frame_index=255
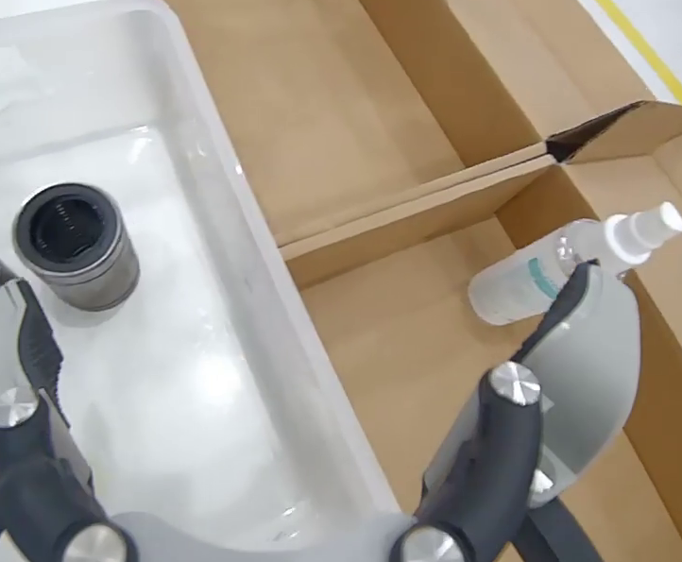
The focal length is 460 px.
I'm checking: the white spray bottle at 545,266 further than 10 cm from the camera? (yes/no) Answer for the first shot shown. Yes.
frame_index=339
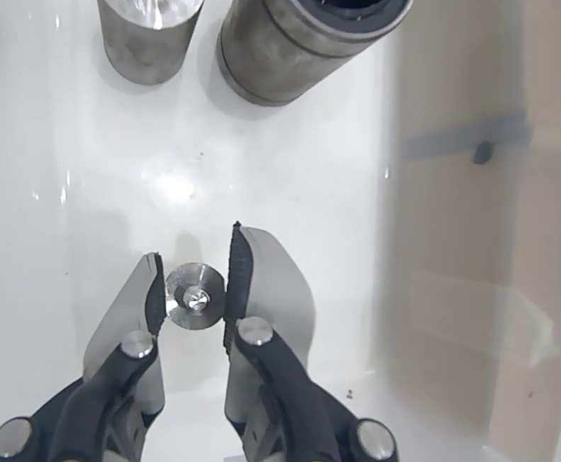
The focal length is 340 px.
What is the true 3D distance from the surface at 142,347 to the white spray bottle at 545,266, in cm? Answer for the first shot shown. Approximately 23.5 cm.
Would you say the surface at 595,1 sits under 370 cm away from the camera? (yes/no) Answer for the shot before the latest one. Yes.
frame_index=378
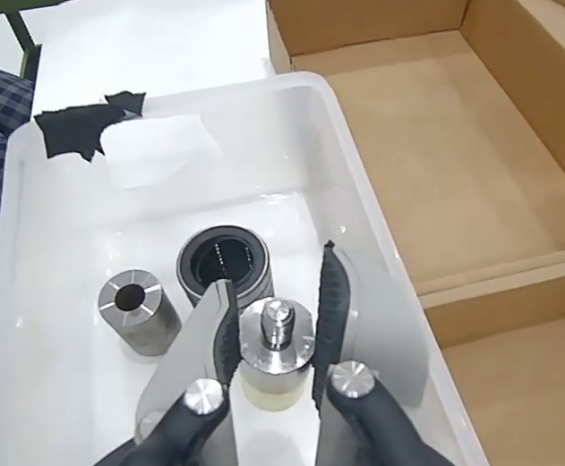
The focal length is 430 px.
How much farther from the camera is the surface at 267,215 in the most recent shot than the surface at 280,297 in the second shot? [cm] 23.9 cm.
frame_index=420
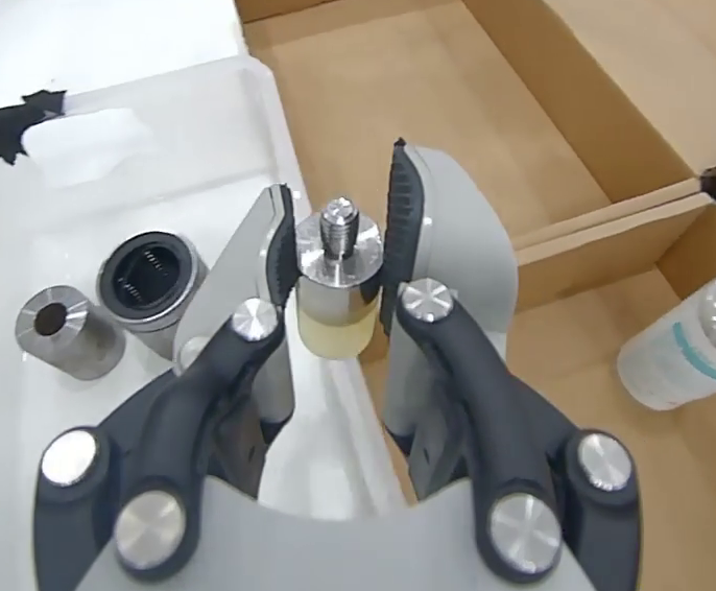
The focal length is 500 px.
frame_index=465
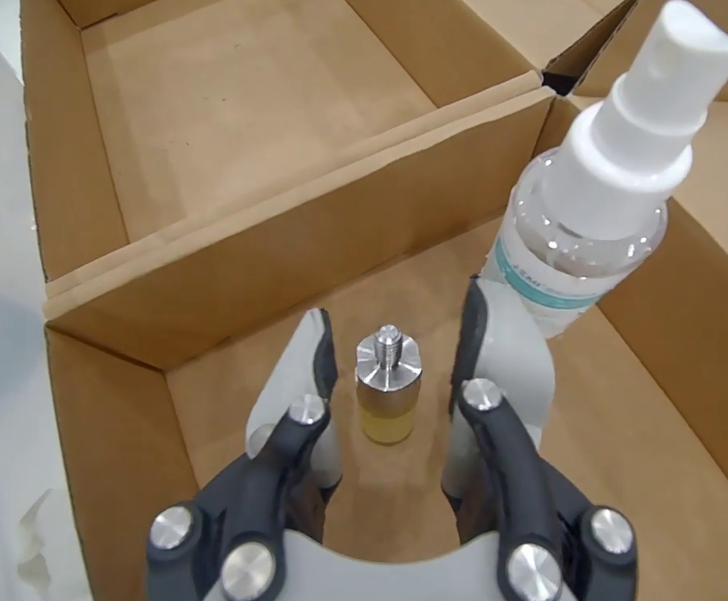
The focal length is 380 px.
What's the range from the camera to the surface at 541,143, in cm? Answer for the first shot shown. Approximately 30.5 cm.
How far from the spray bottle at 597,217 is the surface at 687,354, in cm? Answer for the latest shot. Approximately 10.8 cm.
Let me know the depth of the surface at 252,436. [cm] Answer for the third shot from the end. Approximately 24.6 cm.
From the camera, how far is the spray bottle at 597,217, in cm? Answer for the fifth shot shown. Approximately 8.0 cm.
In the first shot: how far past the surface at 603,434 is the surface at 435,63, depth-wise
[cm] Approximately 26.4 cm.
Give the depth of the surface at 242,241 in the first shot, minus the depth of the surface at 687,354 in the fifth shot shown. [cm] 8.2 cm.
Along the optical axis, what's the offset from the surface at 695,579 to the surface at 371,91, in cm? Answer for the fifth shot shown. Approximately 12.8 cm.
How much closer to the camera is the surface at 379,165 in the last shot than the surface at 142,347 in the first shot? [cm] 11.7 cm.
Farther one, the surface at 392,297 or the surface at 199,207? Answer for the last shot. The surface at 199,207.
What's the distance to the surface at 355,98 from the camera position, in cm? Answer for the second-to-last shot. Approximately 37.6 cm.
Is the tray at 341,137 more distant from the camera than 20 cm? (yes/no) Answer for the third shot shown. Yes.
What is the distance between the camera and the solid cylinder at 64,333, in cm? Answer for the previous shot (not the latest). Approximately 26.0 cm.
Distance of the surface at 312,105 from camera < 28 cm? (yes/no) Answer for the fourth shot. No.
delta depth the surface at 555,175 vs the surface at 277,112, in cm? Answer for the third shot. Approximately 5.7 cm.
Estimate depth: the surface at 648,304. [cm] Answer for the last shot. Approximately 14.8 cm.
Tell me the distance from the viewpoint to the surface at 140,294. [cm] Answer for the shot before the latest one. Approximately 27.5 cm.
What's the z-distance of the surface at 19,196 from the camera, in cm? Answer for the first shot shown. Approximately 26.5 cm.
